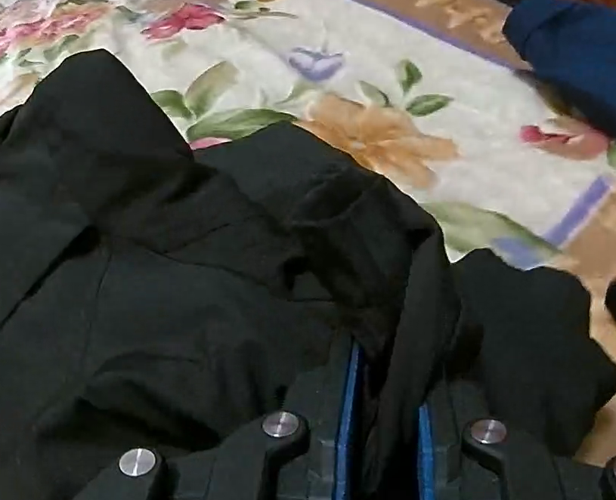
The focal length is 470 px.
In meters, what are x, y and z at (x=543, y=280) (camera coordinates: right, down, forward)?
(0.115, 0.016, 0.209)

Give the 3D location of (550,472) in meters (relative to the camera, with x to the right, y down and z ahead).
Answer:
(0.037, 0.037, 0.062)

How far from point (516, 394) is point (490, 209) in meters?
0.190

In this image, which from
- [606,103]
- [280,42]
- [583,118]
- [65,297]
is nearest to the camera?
[65,297]

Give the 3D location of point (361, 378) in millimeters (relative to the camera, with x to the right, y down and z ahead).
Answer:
(11, 28, 97)

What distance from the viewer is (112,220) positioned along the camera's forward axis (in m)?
0.201

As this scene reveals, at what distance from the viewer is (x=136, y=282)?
0.184m

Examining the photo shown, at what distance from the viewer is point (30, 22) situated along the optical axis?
761mm

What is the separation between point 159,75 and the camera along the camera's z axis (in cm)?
50.2

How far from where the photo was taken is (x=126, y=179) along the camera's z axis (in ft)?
0.665

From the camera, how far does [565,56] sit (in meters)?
0.366

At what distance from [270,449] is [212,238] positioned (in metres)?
0.134

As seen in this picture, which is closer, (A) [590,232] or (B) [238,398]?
(B) [238,398]

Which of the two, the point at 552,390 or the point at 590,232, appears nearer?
the point at 552,390

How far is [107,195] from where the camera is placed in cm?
20.2

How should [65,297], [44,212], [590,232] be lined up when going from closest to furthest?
[65,297]
[44,212]
[590,232]

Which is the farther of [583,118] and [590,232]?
[583,118]

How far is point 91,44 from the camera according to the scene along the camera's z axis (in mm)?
595

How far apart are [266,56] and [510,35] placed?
27.5 centimetres

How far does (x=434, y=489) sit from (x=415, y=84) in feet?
1.491

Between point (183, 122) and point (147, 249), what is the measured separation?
263 mm

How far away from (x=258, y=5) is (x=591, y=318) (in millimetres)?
641

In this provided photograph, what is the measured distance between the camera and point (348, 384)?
0.091 meters
